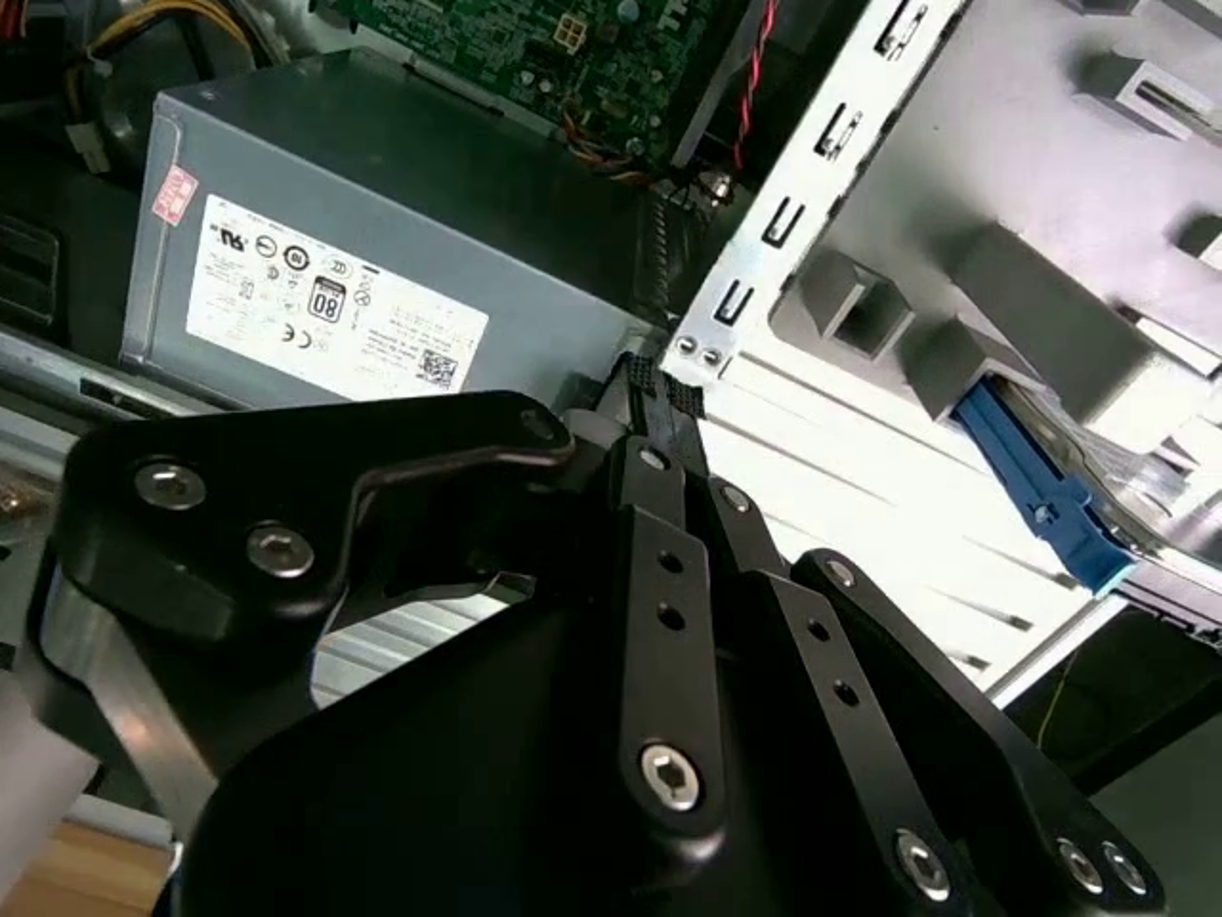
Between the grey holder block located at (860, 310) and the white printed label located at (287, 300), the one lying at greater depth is the grey holder block.
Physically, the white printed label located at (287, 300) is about 0.077 meters in length.
